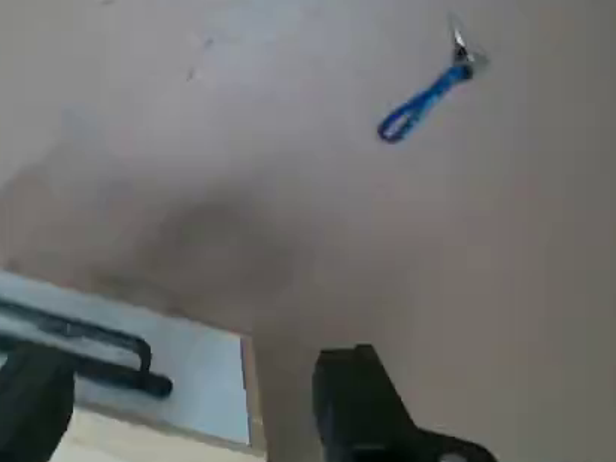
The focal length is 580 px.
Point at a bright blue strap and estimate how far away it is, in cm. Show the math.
Location: (404, 118)
Edge pixels: (383, 138), (461, 64)
Span in the image = sqrt((461 - 383)^2 + (138 - 64)^2) = 108 px
Actual span: about 10.3 cm
Distance from the camera = focal length * actual span / span in the image = 580 * 10.3 / 108 = 55.3 cm
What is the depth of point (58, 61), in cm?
55.4
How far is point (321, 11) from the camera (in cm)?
54.9
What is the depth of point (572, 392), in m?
0.612
